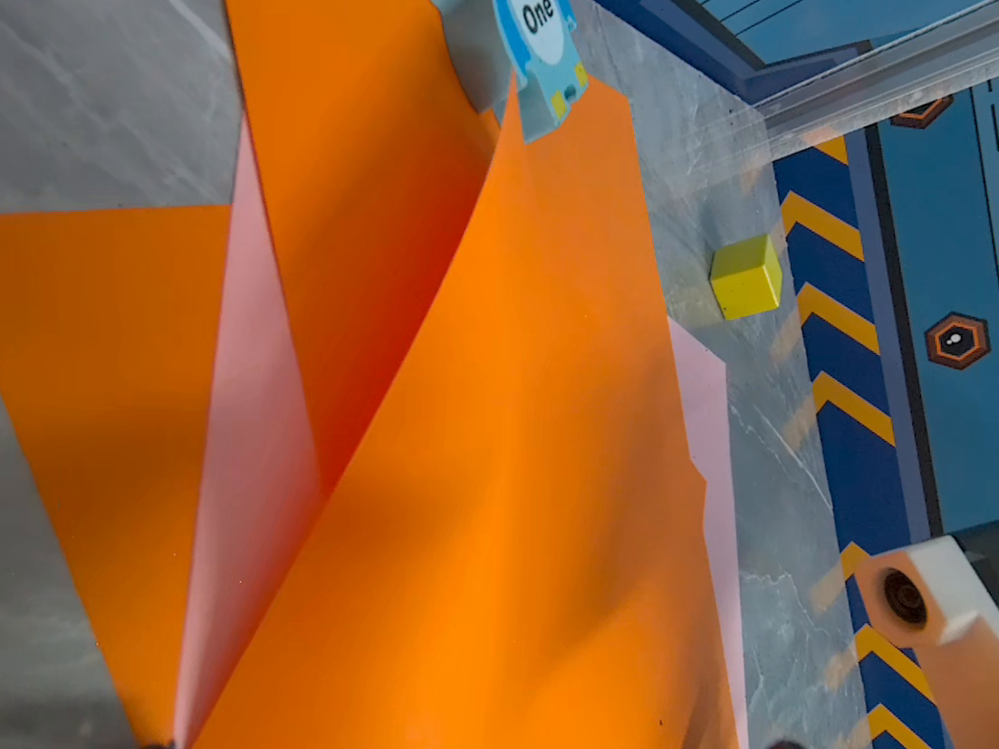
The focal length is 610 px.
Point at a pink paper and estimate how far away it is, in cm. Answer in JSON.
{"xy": [260, 496], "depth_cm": 11.6}
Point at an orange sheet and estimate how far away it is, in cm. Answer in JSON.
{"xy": [471, 707], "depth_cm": 15.0}
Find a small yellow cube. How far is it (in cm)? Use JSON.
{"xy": [743, 270], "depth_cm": 33.7}
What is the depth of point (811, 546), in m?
0.47
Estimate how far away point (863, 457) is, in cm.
59.4
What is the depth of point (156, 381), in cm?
10.4
